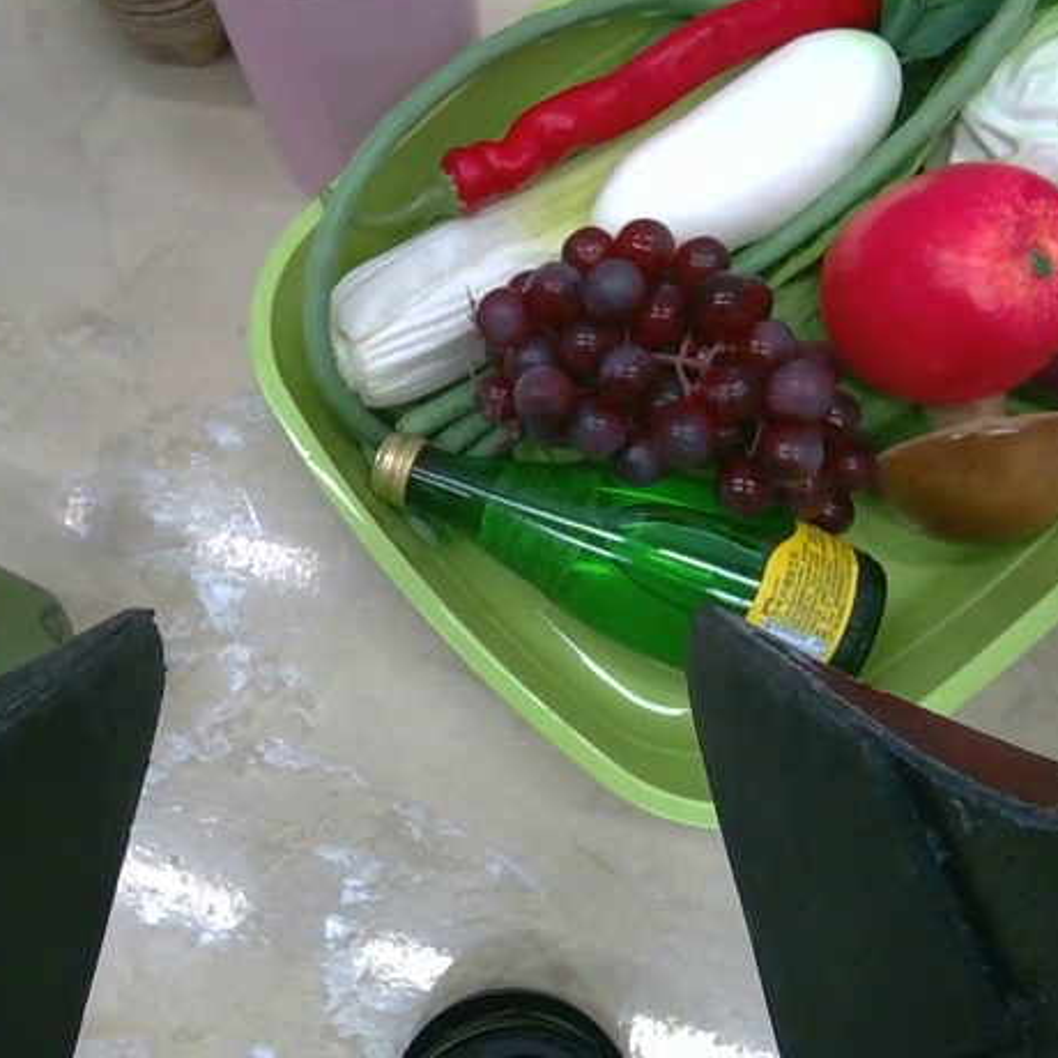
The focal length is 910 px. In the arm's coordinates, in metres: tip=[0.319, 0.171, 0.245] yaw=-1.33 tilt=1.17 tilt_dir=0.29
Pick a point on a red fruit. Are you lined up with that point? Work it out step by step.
Red fruit: at (960, 277)
Going straight down, the gripper lands at: (494, 725)
Offset right in the picture ≈ 0.152 m
Offset up in the picture ≈ 0.123 m
Picture right, in the arm's axes = (cos(yaw), sin(yaw)) = (cos(-1.33), sin(-1.33)) = (0.238, -0.971)
Picture up, in the arm's axes = (-sin(yaw), cos(yaw)) = (0.971, 0.238)
Move = offset right × picture right + offset up × picture up = 0.152 × (0.238, -0.971) + 0.123 × (0.971, 0.238) = (0.156, -0.118) m
New position = tip + move = (0.319, 0.171) + (0.156, -0.118) = (0.475, 0.053) m
Length of the move = √(0.156² + (-0.118)²) = 0.196 m
Lined up (within 0.02 m)? 0.196 ≥ 0.02, so no
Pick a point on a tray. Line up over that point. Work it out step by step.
Tray: at (971, 608)
Going straight down, the gripper lands at: (494, 725)
Offset right in the picture ≈ 0.174 m
Offset up in the picture ≈ 0.036 m
Picture right, in the arm's axes = (cos(yaw), sin(yaw)) = (cos(-1.33), sin(-1.33)) = (0.238, -0.971)
Picture up, in the arm's axes = (-sin(yaw), cos(yaw)) = (0.971, 0.238)
Move = offset right × picture right + offset up × picture up = 0.174 × (0.238, -0.971) + 0.036 × (0.971, 0.238) = (0.076, -0.160) m
New position = tip + move = (0.319, 0.171) + (0.076, -0.160) = (0.395, 0.011) m
Length of the move = √(0.076² + (-0.160)²) = 0.177 m
Lined up to begin with (within 0.02 m)? 0.177 ≥ 0.02, so no
